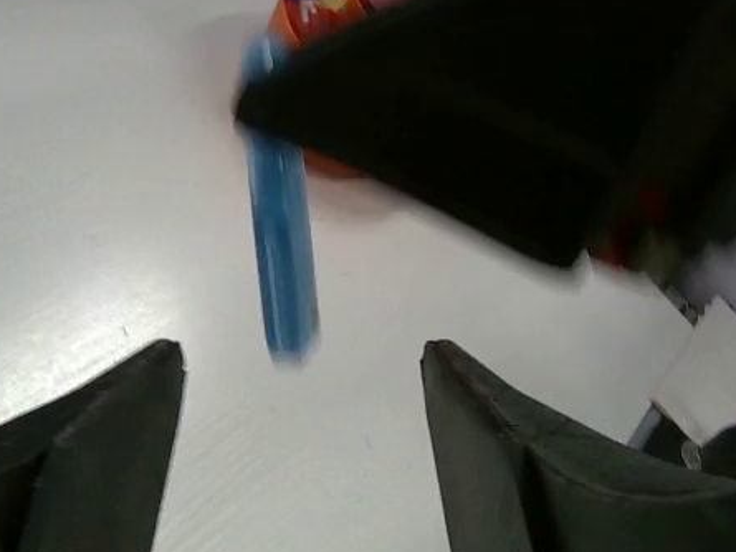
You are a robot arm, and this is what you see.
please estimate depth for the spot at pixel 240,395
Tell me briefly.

About 38.4 centimetres.

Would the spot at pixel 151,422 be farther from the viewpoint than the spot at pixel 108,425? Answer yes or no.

Yes

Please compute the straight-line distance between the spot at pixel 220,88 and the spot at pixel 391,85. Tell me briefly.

About 40.2 centimetres.

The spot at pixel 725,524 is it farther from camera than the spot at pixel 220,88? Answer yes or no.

No

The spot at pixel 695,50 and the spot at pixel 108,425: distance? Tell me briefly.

roughly 11.3 centimetres

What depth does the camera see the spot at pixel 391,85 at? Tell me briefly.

Approximately 13.1 centimetres.

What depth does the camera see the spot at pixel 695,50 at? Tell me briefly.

The camera is 11.0 centimetres from the spot at pixel 695,50.

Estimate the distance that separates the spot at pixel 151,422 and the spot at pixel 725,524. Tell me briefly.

Best guess: 10.3 centimetres.

